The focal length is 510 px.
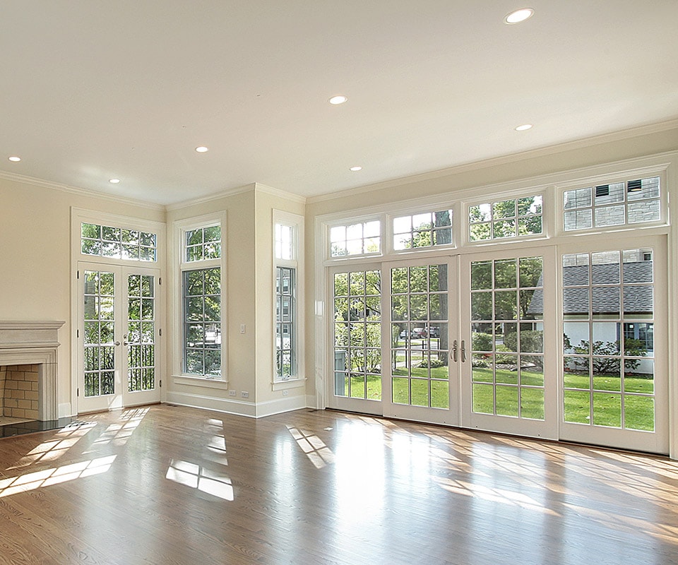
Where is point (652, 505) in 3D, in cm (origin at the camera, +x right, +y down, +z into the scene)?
(216, 153, 351)

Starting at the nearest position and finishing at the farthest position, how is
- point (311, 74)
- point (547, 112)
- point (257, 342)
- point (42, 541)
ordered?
point (42, 541), point (311, 74), point (547, 112), point (257, 342)

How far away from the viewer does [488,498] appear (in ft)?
11.8

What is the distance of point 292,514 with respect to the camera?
10.9 feet

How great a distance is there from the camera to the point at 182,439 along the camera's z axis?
5391mm

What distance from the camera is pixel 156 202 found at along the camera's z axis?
25.5 feet

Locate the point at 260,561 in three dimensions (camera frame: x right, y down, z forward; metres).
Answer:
(-0.41, 1.47, 2.69)

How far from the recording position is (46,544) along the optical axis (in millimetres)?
2910

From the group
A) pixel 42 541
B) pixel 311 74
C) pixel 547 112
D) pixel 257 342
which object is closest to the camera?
pixel 42 541

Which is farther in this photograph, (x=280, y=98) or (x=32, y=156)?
(x=32, y=156)

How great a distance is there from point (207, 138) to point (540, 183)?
3541 mm

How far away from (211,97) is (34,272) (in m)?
3.88

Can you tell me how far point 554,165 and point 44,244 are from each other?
20.5 ft

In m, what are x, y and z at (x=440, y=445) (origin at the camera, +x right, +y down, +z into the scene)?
(1.02, 1.64, 5.14)

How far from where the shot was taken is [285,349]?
7.24 metres

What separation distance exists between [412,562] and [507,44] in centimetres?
320

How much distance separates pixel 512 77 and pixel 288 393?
493cm

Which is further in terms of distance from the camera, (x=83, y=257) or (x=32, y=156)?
(x=83, y=257)

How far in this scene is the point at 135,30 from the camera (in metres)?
3.15

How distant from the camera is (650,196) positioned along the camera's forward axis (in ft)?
16.2

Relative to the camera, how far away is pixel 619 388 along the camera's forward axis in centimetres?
500

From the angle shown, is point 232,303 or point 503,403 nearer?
point 503,403

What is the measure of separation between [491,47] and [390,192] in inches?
133
